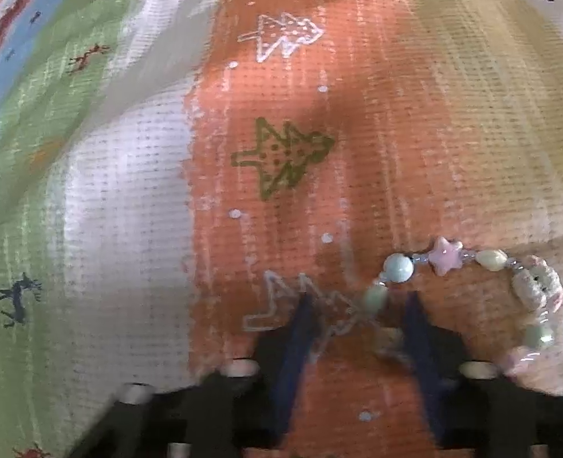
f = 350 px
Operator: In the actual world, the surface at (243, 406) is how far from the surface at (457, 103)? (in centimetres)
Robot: About 14.5 centimetres.
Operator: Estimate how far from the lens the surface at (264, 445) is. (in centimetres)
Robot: I'd say 6.9 centimetres.
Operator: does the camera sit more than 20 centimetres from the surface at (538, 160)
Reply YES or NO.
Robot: NO.
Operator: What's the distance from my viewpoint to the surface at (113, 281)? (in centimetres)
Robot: It's 13.5 centimetres away.
